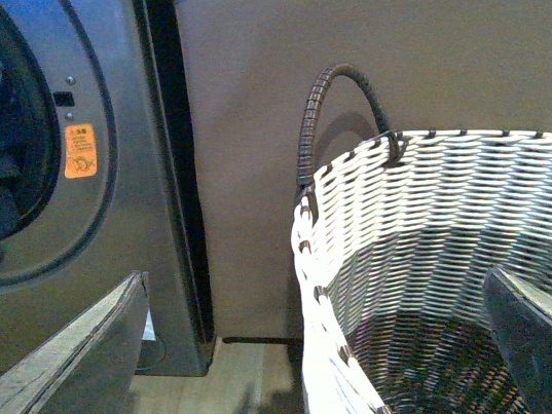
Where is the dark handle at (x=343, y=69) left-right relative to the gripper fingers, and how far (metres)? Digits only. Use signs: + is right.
+0.049
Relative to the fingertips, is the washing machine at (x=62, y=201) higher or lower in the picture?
higher
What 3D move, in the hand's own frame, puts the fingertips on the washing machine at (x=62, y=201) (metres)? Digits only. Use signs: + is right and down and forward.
(-0.249, +0.178, +0.317)
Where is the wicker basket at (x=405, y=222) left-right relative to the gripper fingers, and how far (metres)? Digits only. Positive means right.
+0.141
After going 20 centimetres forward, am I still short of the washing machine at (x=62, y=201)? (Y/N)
Y
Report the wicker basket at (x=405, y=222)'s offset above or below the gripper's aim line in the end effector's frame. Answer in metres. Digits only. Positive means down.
+0.196
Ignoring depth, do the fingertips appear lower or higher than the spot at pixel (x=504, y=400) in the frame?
higher
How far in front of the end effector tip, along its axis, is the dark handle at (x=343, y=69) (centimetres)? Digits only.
25.8
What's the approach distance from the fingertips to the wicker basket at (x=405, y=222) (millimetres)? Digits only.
303
